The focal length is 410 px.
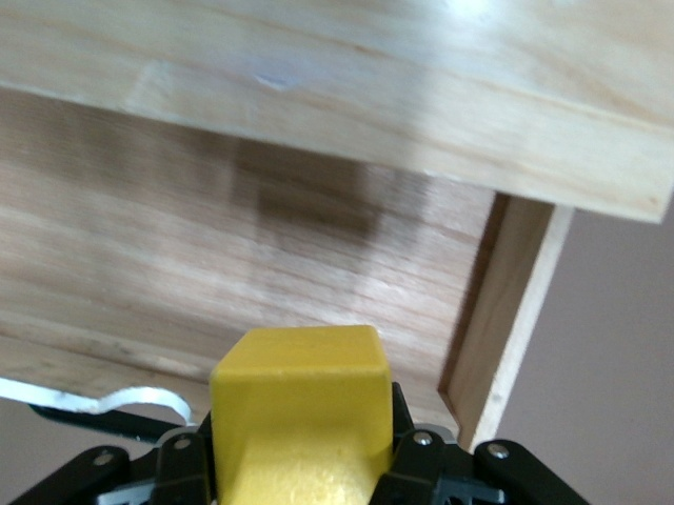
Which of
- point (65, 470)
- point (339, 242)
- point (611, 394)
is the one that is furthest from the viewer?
point (611, 394)

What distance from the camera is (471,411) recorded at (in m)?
0.207

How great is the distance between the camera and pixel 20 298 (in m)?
0.245

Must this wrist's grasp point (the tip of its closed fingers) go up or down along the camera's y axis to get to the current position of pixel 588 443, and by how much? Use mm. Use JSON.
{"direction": "down", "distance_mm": 101}

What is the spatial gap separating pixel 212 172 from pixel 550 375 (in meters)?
0.292

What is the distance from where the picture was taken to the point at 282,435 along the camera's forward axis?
0.109 metres

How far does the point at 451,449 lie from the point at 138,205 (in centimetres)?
20.7

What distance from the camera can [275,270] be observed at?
0.239 m

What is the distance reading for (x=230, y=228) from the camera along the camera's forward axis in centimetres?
23.4

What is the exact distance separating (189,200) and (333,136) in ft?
0.411

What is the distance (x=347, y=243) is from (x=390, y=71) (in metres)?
0.115

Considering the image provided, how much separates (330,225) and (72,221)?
0.151 meters

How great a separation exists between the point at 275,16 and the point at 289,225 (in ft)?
0.390

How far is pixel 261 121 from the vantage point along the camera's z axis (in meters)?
0.138

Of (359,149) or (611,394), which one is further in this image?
(611,394)

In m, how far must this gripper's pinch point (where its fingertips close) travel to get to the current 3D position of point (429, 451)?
0.066

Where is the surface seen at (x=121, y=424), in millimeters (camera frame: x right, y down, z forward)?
(-140, 109, 258)

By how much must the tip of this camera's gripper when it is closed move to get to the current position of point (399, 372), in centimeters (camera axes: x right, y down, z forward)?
(4.7, 1.3, 8.5)

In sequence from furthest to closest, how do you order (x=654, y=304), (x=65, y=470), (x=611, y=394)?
(x=611, y=394), (x=654, y=304), (x=65, y=470)

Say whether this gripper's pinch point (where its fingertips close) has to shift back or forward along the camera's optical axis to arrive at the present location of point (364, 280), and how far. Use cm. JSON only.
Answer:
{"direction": "forward", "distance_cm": 7.4}

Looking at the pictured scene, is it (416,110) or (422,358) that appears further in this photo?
(422,358)

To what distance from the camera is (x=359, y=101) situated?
136mm

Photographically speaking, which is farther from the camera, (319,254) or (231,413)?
(319,254)

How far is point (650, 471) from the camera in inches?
13.84

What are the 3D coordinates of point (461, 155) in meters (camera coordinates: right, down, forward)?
(0.041, -0.034, 0.138)

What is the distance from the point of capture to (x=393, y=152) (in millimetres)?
139

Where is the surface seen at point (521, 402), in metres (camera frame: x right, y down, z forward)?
(0.148, 0.121, 0.329)
